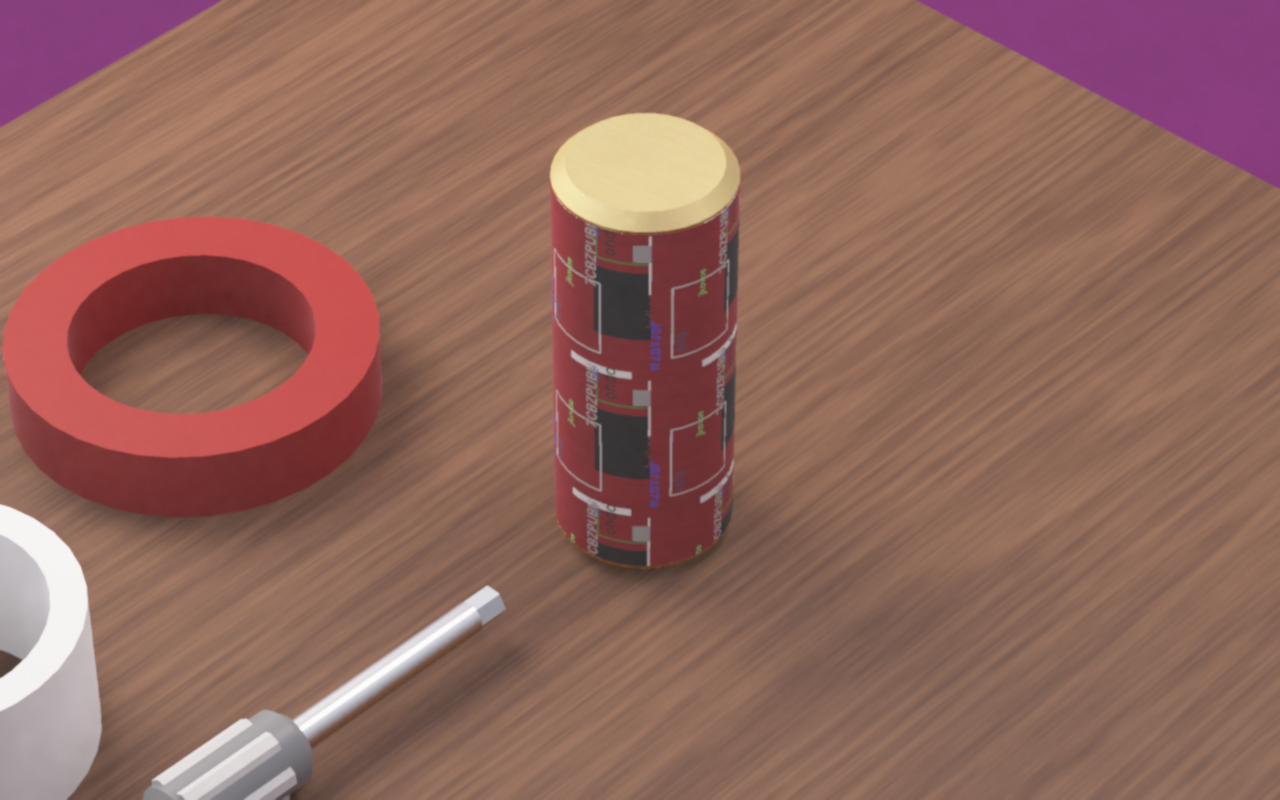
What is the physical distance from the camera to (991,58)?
1.417m

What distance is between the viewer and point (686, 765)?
1162 millimetres

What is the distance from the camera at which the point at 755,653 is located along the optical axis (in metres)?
1.196

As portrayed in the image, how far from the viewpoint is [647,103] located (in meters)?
1.397

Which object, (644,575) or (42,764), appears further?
(644,575)

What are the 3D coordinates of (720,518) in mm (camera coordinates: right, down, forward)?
(24, 35, 1222)

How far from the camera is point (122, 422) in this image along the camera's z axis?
4.055ft

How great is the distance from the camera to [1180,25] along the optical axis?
283.1cm

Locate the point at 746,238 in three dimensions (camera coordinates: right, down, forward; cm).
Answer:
(3.4, -5.2, 134.2)

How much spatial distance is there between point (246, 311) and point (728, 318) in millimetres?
201

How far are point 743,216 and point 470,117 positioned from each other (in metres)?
0.105

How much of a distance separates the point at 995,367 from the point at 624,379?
0.168m

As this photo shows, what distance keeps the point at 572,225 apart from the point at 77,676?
0.184 metres

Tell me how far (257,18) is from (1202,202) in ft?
1.091

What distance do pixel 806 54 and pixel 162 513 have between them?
0.309 metres

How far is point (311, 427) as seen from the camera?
1.237 meters

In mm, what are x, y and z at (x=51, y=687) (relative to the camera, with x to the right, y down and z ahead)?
(-159, 78, 1123)

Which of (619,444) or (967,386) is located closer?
(619,444)

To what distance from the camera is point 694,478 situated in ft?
3.938

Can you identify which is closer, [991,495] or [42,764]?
[42,764]

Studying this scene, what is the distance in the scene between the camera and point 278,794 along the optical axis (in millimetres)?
1135
